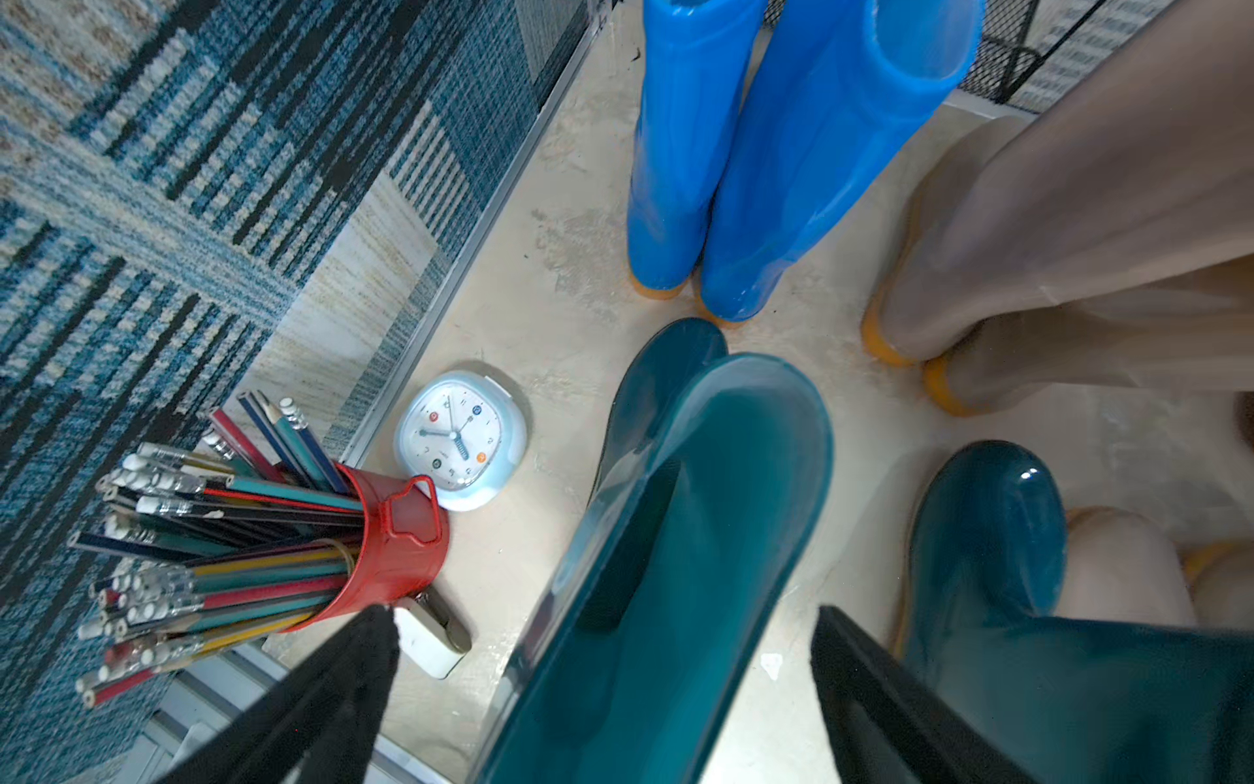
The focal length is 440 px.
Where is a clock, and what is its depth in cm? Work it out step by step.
Pixel: (464, 428)
Edge pixels: (420, 392), (505, 481)
Size in pixels = √((505 - 420)² + (481 - 392)²) = 123 px
True size ≈ 10.2 cm
Depth = focal length × true size / size in pixels = 440 × 10.2 / 123 = 36.5 cm
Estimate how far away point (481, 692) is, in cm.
34.3
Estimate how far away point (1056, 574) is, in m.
0.293
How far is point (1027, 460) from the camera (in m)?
0.318
